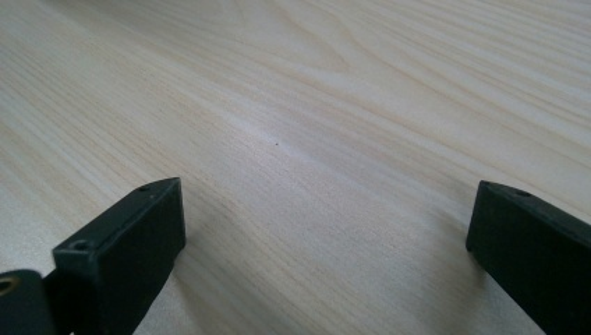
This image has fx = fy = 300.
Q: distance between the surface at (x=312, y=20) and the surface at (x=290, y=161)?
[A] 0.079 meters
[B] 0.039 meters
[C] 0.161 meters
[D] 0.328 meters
A

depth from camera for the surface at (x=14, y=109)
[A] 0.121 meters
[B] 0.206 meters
A

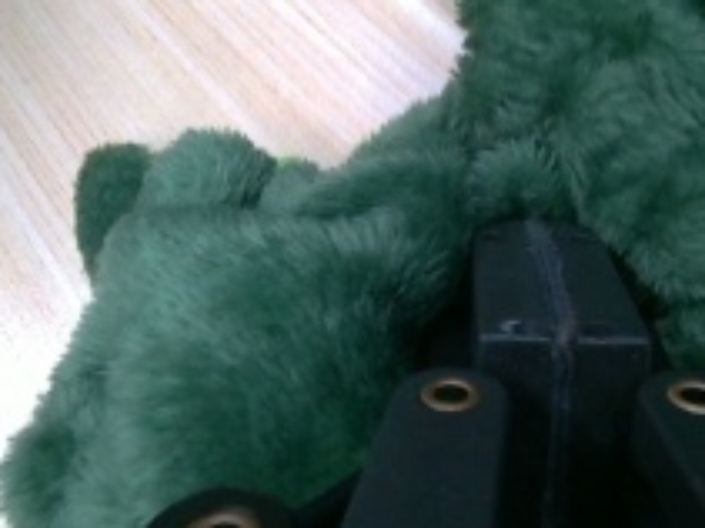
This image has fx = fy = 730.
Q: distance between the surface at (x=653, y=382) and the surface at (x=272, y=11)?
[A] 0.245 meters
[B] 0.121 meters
B

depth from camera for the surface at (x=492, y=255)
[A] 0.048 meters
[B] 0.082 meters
B

